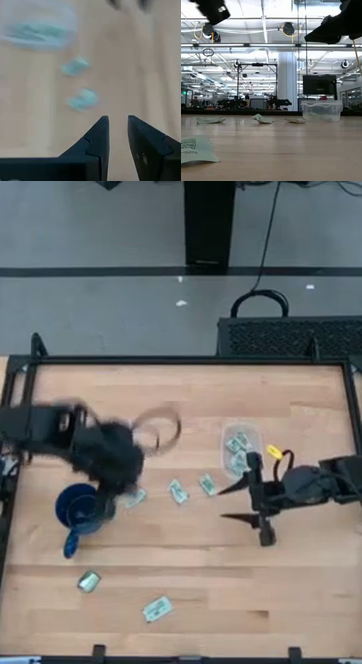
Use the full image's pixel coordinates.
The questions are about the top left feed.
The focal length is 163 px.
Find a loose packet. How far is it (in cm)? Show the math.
Pixel: (83, 98)
Opposite edges: (70, 106), (96, 93)
Size in pixels = √((96 − 70)² + (106 − 93)²) = 29 px
Actual size ≈ 5.8 cm
Distance from the camera = focal length × actual size ÷ size in pixels = 163 × 5.8 ÷ 29 = 32.6 cm
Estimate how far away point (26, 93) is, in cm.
32.5
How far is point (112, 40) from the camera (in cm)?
37.9
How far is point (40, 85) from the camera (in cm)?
33.3
